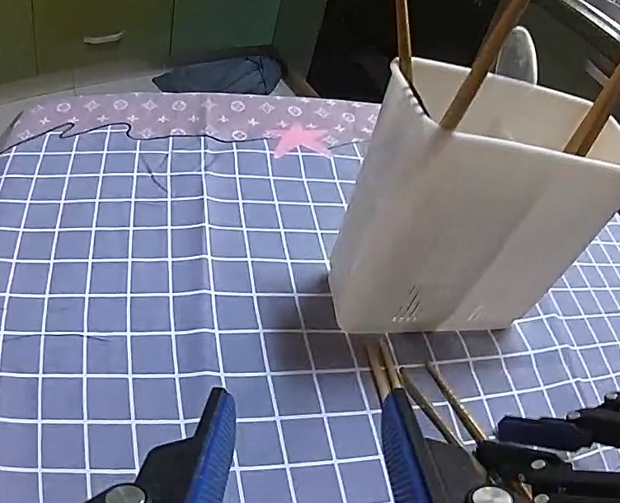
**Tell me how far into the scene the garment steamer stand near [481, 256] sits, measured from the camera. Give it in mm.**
I can't answer that: there isn't a garment steamer stand in the photo.

**Do you have the checked tablecloth in sight? (Y/N)**
Y

**Distance of the spot at [297, 61] relative to the chopsticks near [389, 361]? Give it in mm.**
Approx. 1619 mm

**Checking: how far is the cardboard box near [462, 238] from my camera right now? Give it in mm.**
I can't see the cardboard box here.

